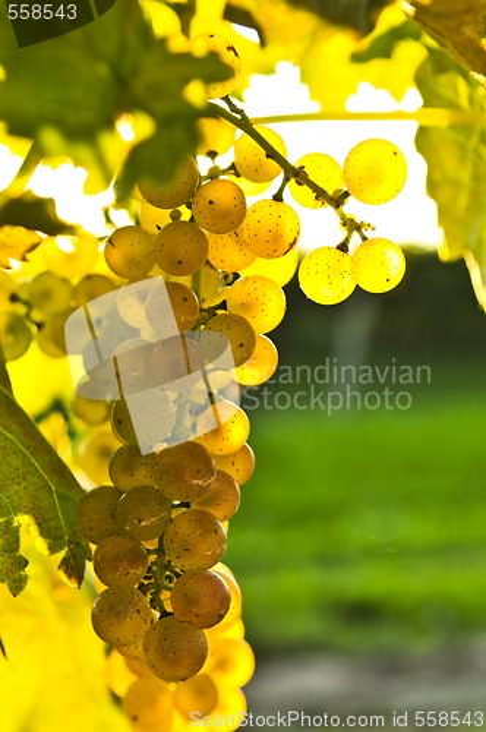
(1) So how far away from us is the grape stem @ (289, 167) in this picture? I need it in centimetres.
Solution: approx. 35.2 cm
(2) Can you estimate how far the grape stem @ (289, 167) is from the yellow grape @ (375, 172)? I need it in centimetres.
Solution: approx. 3.0 cm
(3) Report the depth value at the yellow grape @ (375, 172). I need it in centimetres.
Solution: approx. 37.4 cm
